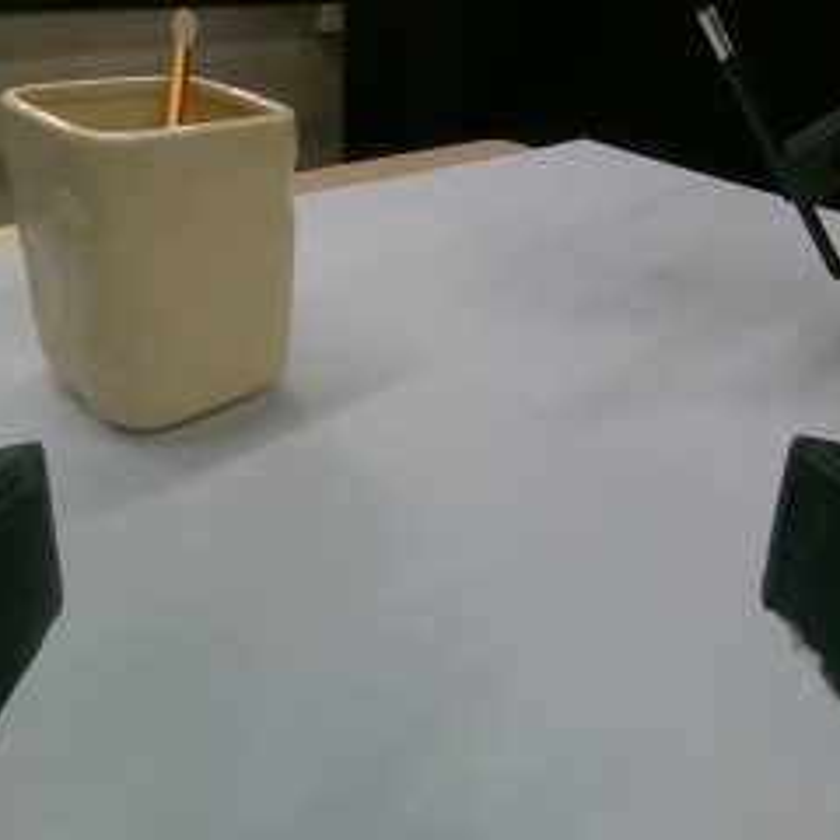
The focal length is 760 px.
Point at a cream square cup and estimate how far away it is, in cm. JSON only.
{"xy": [152, 201], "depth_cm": 23.3}
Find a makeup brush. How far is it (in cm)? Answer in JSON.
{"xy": [173, 85], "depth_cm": 29.4}
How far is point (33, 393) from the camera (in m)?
0.305
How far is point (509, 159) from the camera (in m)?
0.637
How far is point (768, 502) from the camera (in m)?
0.273
